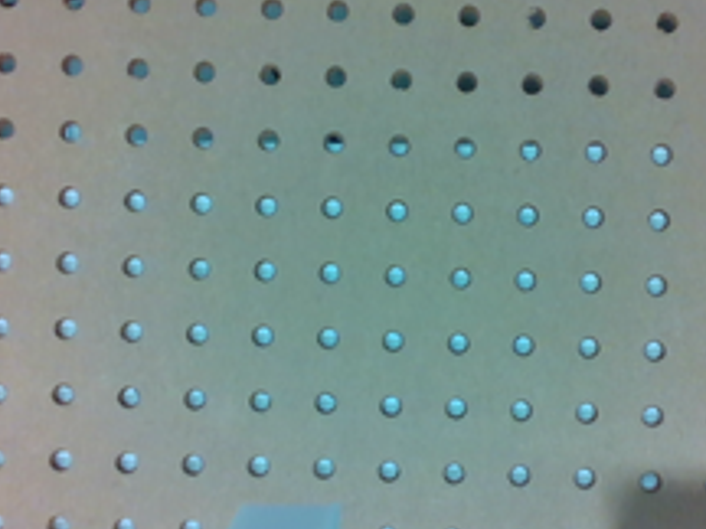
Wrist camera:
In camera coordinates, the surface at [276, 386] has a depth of 0.389 m.
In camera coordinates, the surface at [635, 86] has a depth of 0.386 m.
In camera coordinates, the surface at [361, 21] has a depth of 0.389 m.
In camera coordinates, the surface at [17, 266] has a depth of 0.393 m.
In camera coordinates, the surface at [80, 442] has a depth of 0.392 m.
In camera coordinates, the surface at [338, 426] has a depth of 0.388 m.
